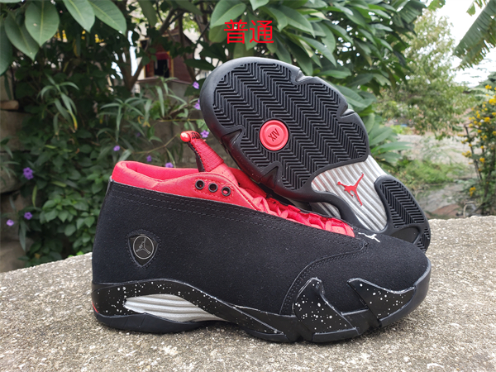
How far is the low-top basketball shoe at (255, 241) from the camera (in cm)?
30.8
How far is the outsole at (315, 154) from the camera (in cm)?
39.4
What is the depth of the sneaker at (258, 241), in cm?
30.8
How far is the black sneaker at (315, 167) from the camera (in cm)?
39.4
